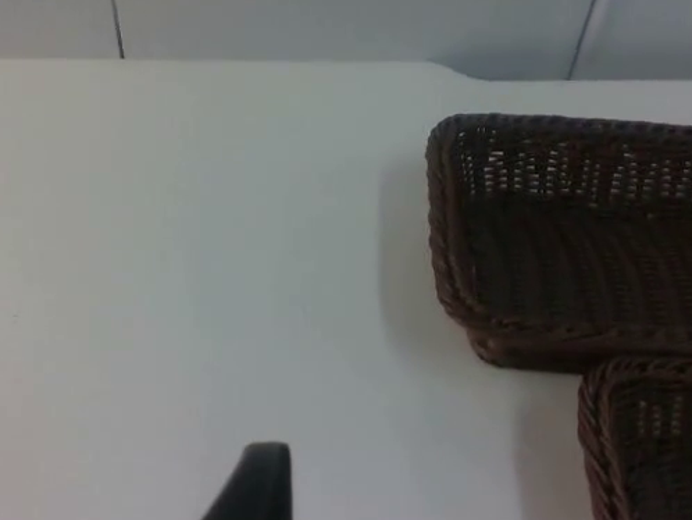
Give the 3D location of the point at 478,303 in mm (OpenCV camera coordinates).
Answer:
(75, 25, 483)

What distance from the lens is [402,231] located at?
617mm

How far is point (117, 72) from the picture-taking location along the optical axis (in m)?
0.715

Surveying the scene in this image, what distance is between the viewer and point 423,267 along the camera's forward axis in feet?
1.951

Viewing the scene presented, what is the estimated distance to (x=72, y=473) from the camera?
1.558 ft

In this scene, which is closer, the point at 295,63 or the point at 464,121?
the point at 464,121

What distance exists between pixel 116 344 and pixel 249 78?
28.9 cm

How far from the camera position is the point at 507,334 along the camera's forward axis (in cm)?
47.9

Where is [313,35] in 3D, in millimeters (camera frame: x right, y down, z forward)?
(-28, -191, 727)

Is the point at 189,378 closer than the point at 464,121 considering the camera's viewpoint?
Yes

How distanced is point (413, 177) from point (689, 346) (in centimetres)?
24.9

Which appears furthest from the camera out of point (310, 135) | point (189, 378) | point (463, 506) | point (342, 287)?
point (310, 135)

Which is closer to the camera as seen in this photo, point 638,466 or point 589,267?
point 638,466

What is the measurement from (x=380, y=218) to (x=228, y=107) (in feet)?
0.558

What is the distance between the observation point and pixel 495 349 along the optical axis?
1.719ft

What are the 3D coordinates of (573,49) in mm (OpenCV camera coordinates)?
(200, -186, 765)

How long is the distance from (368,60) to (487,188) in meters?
0.198

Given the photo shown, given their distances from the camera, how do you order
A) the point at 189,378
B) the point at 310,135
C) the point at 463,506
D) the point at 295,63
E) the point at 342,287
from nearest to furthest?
1. the point at 463,506
2. the point at 189,378
3. the point at 342,287
4. the point at 310,135
5. the point at 295,63

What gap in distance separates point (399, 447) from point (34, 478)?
207 millimetres

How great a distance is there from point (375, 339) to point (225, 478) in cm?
13.4

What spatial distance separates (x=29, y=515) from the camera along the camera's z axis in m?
0.457

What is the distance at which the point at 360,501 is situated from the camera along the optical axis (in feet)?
1.567

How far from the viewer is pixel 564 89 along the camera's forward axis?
0.743 m
